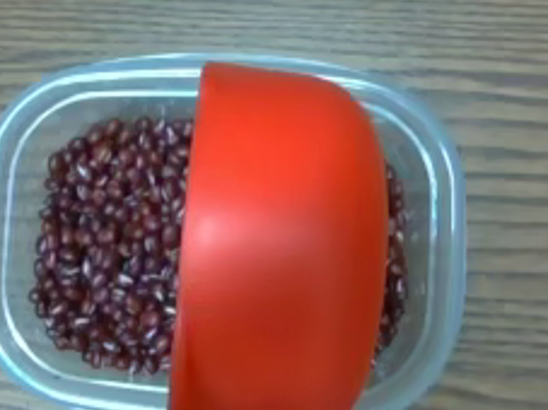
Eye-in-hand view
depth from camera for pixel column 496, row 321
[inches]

That's 13in.

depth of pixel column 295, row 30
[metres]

It's 0.33m away.

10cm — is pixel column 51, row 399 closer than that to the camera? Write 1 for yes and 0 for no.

0

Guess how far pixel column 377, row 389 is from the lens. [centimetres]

25cm, roughly.

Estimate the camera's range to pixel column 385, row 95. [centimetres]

It's 26cm away.

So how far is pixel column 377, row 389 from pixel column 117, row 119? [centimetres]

Around 13cm.

